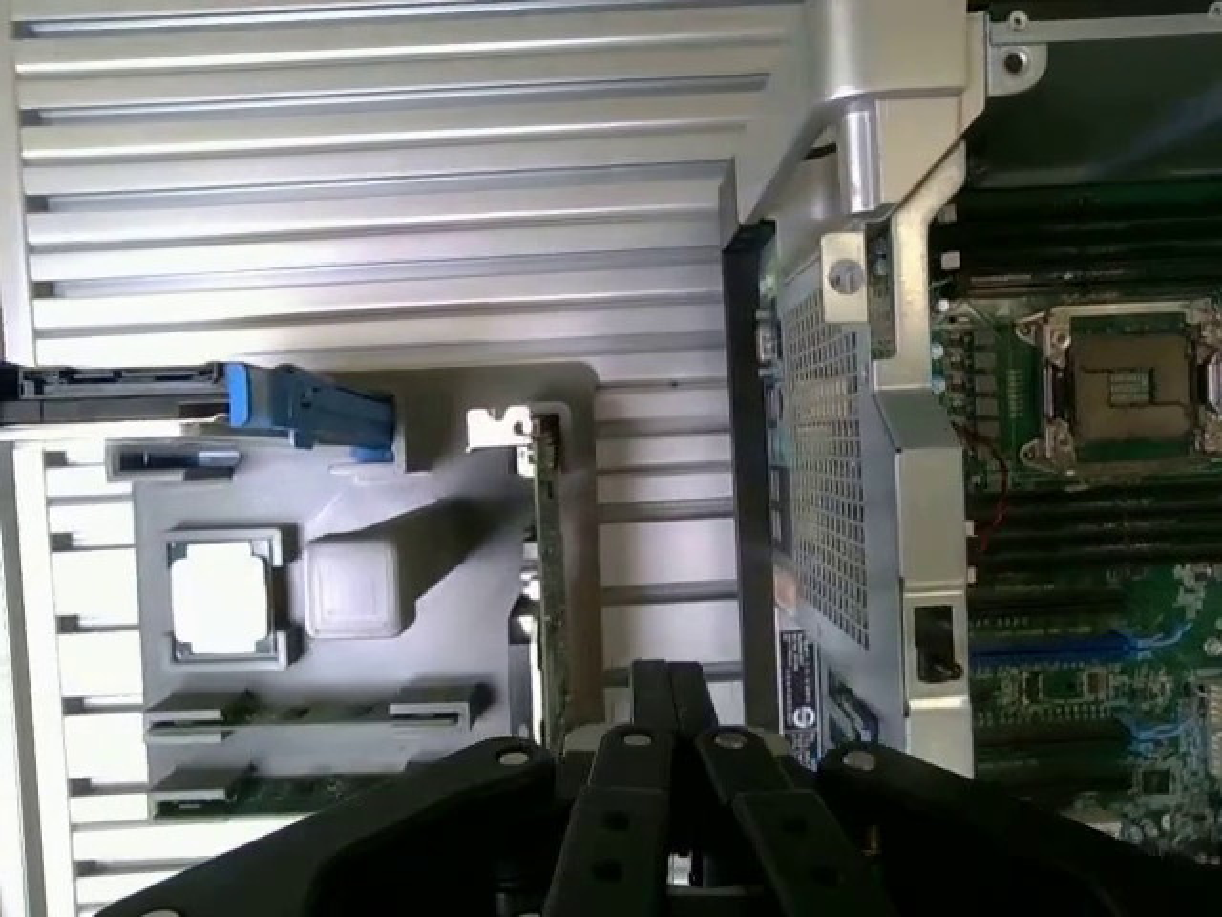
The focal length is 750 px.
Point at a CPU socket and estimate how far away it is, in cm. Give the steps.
Pixel: (1131, 400)
Endpoints: (1118, 307), (1123, 471)
Size in the image = sqrt((1123 - 1118)^2 + (471 - 307)^2) = 164 px
True size ≈ 7.4 cm
Depth = focal length * true size / size in the image = 750 * 7.4 / 164 = 33.8 cm
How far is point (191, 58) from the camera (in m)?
0.355
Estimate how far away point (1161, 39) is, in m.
0.189
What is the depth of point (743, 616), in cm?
34.5
